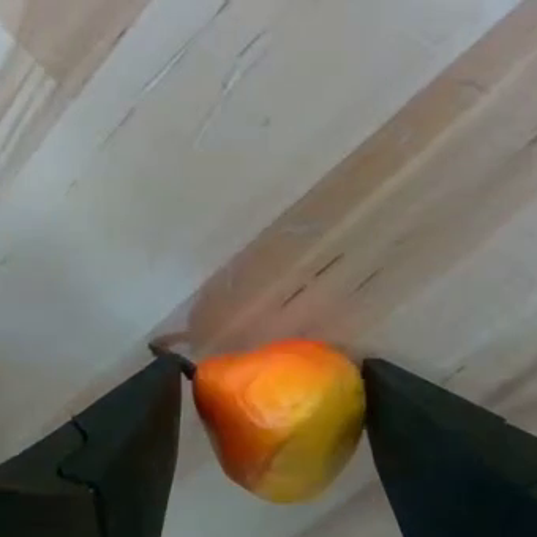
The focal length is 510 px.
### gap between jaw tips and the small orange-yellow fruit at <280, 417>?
About 0.021 metres

